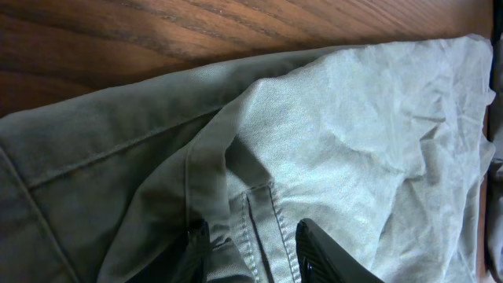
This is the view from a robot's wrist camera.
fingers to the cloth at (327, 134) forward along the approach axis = 0.054 m
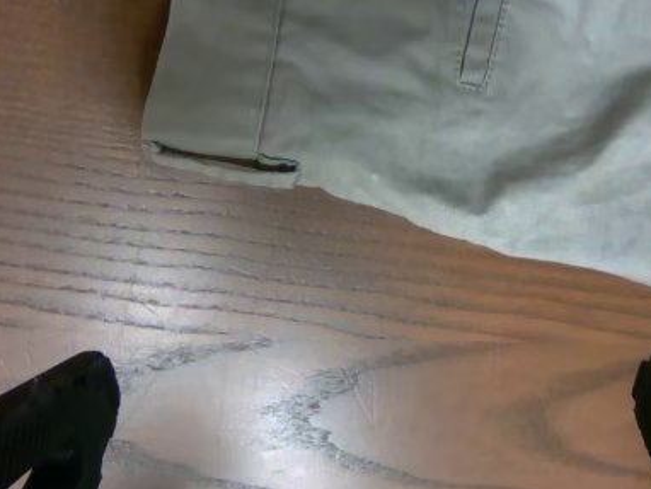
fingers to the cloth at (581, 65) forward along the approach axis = 0.160 m
